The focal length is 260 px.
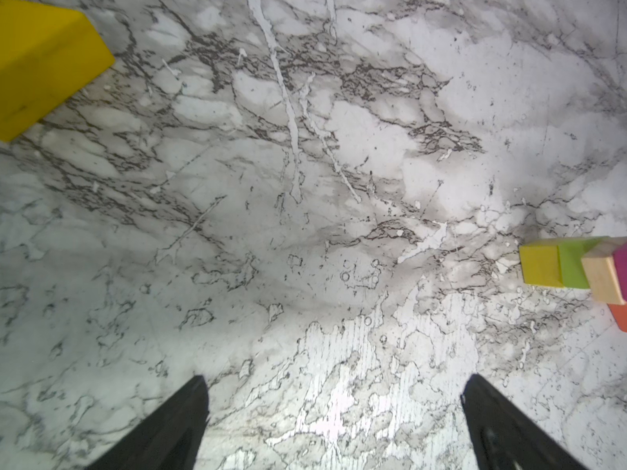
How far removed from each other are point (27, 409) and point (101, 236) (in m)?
0.074

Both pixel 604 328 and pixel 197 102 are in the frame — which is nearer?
pixel 197 102

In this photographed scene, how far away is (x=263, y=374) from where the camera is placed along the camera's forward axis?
14.7cm

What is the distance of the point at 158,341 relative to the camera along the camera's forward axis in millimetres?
137

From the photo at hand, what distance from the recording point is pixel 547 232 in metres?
0.209

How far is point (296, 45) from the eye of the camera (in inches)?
6.48

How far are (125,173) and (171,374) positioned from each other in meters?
0.096

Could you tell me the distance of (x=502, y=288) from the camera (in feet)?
0.635

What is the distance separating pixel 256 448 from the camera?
0.144 meters

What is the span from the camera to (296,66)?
164mm

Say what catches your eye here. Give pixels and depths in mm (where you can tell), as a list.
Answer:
- yellow wedge (16,65)
- tower (598,268): 146 mm

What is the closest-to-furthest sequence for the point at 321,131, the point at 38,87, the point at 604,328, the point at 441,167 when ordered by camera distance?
the point at 38,87 < the point at 321,131 < the point at 441,167 < the point at 604,328

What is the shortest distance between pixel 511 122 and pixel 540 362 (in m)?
0.186

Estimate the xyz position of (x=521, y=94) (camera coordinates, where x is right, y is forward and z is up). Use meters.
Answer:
(0.177, 0.212, 0.112)

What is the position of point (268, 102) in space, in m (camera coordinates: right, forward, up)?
(-0.025, 0.158, 0.072)

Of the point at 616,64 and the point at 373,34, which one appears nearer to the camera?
the point at 373,34

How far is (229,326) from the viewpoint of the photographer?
145mm

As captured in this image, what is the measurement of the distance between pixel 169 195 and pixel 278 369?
0.347 ft
